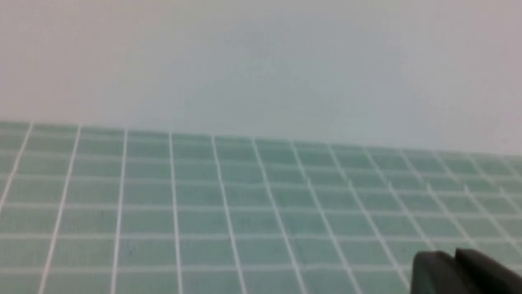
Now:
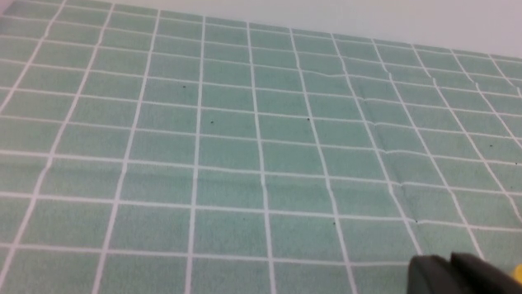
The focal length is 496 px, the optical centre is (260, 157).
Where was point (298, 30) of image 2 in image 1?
[220, 138]
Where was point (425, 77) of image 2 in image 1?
[342, 179]
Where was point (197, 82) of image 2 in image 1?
[116, 207]
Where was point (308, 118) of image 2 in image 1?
[229, 237]
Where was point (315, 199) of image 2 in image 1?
out of view
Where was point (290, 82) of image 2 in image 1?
[212, 196]
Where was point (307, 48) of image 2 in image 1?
[229, 156]
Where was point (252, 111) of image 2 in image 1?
[172, 234]
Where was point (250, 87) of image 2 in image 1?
[171, 206]
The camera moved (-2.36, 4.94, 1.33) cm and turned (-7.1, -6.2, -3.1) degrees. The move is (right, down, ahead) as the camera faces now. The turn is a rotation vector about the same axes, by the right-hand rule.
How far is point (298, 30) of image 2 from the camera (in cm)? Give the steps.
In image 1: (220, 138)
Lens distortion: small
Without the rotation = (220, 138) rotated by (7.1, 6.2, 3.1) degrees = (276, 75)
Disparity in y = 75 - 30 = 45 px
Pixels from centre = 75 - 157 = -82 px
Depth = (focal length × move down - pixels from centre × move ahead) / disparity = (496 × 4.94 - (-82) × 1.33) / 45 = (2450.24 - (-109.06)) / 45 = 2559.3 / 45 = 56.9 cm
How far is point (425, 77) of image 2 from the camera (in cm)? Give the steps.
In image 1: (342, 179)
Lens distortion: small
Without the rotation = (342, 179) rotated by (7.1, 6.2, 3.1) degrees = (399, 123)
Disparity in y = 123 - 77 = 46 px
Pixels from centre = 123 - 157 = -34 px
Depth = (focal length × move down - pixels from centre × move ahead) / disparity = (496 × 4.94 - (-34) × 1.33) / 46 = (2450.24 - (-45.22)) / 46 = 2495.46 / 46 = 54.2 cm
